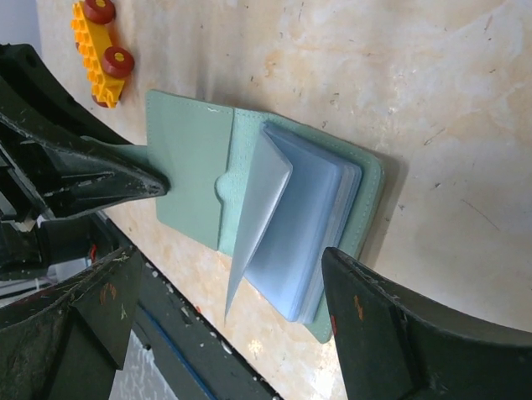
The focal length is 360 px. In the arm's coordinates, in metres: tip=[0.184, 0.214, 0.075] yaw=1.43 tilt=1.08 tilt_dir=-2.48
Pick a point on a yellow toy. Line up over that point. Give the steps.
Yellow toy: pixel (108, 60)
Spot straight below the gripper: (288, 239)
Offset right in the picture ~ -0.231 m
Offset up in the picture ~ 0.109 m
Picture right, in the arm's axes = (cos(yaw), sin(yaw)) = (cos(1.43), sin(1.43)) = (0.140, 0.990)
Picture up, in the arm's axes = (-sin(yaw), cos(yaw)) = (-0.990, 0.140)
Move = offset right * picture right + offset up * picture up = -0.231 * (0.140, 0.990) + 0.109 * (-0.990, 0.140) = (-0.140, -0.213) m
Target = tip + move = (0.184, 0.214) + (-0.140, -0.213) = (0.044, 0.001) m
Length of the move = sqrt((-0.140)**2 + (-0.213)**2) = 0.255 m
Lined up before moving (within 0.02 m)? 0.255 >= 0.02, so no
